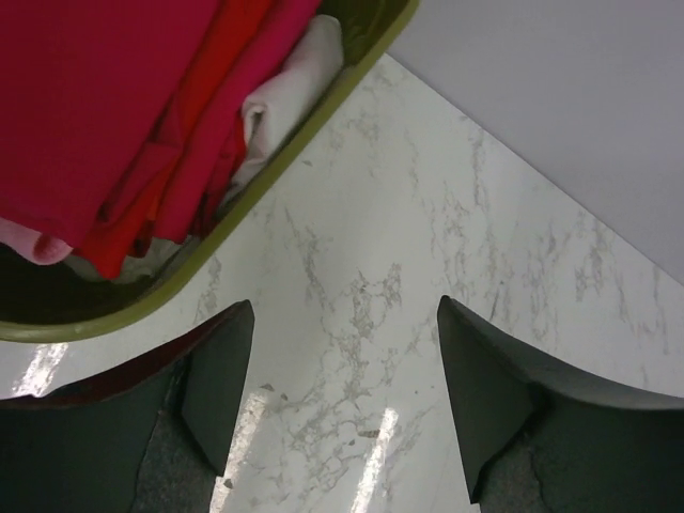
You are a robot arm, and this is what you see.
For this image, determine the depth of the spot at <302, 35>. Measure in centimeters. Round it.
31

From where this photo was taken, how far away is the spot at <187, 204>? Measure in centimeters. Round it.
23

What distance is there between the spot at <446, 488> and the spot at <331, 111>? Measure in centimeters. Round it.
44

Tell me the distance from the camera to the spot at <484, 41>. Measure in centimeters. Round it.
43

i need the depth for the spot at <577, 65>
Measure in centimeters. Round it.
41

Please tell me the depth of the spot at <446, 488> as seen from the camera. Measure in centimeters. Round it.
48

